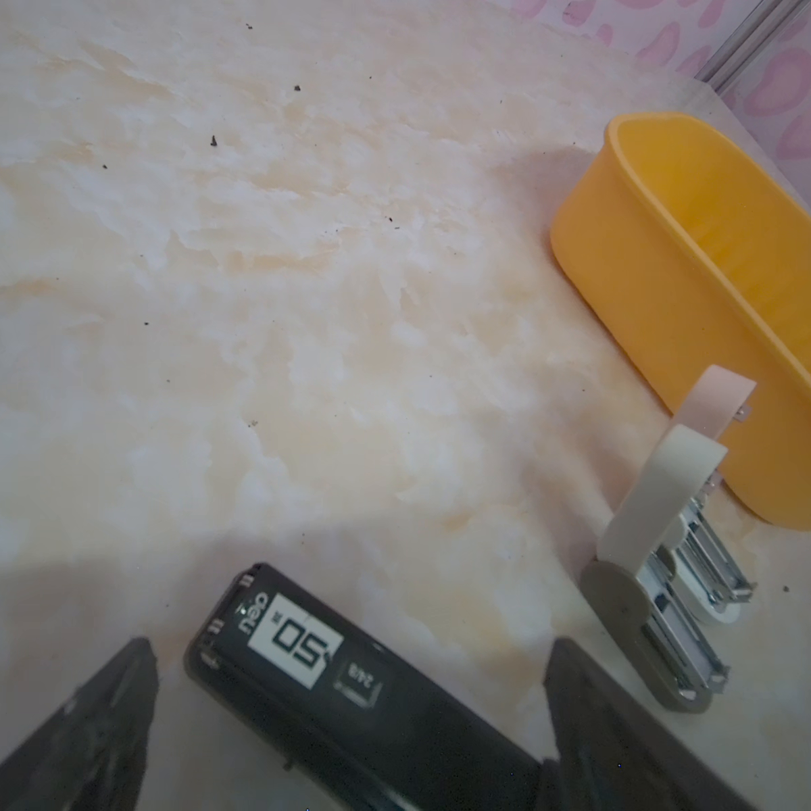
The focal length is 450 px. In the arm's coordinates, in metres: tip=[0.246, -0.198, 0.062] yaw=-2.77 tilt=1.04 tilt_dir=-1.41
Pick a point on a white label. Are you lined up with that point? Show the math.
White label: at (296, 641)
Where the gripper would land if it went straight down: (322, 670)
Gap right in the image ~ -0.006 m
Gap up in the image ~ 0.007 m
Image right, in the arm's axes = (cos(yaw), sin(yaw)) = (cos(-2.77), sin(-2.77)) = (-0.932, -0.363)
Image up, in the arm's axes = (-sin(yaw), cos(yaw)) = (0.363, -0.932)
Move = gap right * image right + gap up * image up = -0.006 * (-0.932, -0.363) + 0.007 * (0.363, -0.932) = (0.008, -0.004) m
New position = tip + move = (0.246, -0.198) + (0.008, -0.004) = (0.254, -0.202) m
Distance to move = sqrt(0.008**2 + (-0.004)**2) = 0.009 m
Lined up (within 0.02 m)? 0.009 < 0.02, so yes
